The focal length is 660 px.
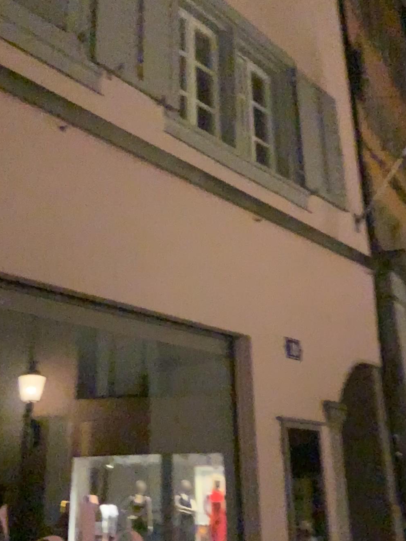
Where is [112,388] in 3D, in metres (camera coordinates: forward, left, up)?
(4.79, 0.66, -0.85)

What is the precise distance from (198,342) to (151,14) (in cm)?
232

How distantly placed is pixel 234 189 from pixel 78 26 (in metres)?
1.60

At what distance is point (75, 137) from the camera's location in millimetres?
3765

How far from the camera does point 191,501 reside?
181 inches

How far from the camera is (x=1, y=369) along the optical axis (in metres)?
4.42

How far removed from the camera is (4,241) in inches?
128

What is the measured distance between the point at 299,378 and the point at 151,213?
1767 mm

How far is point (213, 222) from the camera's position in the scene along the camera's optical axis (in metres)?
4.60

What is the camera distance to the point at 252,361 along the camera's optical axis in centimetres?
460

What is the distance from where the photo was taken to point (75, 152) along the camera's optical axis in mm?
3738

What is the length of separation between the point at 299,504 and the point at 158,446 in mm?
1135

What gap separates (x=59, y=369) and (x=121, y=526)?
111cm

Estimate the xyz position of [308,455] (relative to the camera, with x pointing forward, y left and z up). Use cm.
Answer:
(455, -73, -128)

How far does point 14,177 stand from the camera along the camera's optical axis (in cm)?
337

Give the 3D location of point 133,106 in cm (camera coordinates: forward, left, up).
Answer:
(422, 45, 106)

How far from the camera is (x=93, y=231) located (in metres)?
3.71
